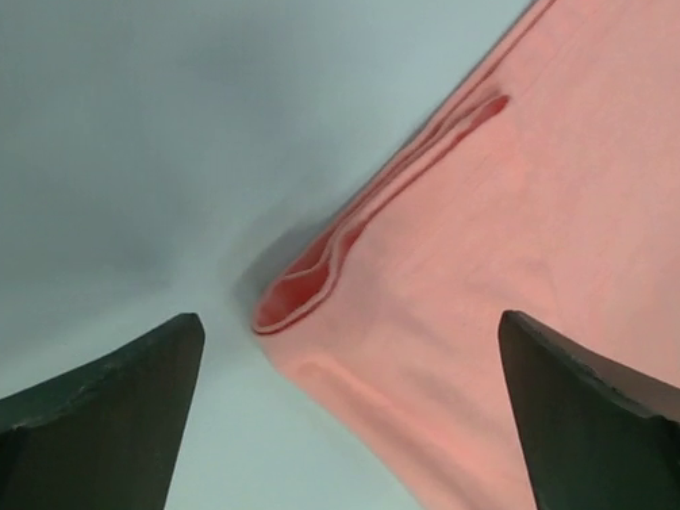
If I'm looking through this camera, how far away is the surface at (396, 323)?
Answer: 217 mm
What's the depth of the surface at (102, 447) in this frame?
Answer: 91 mm
Does the surface at (189, 233) or the surface at (656, 135) sit farther from the camera?
Answer: the surface at (656, 135)
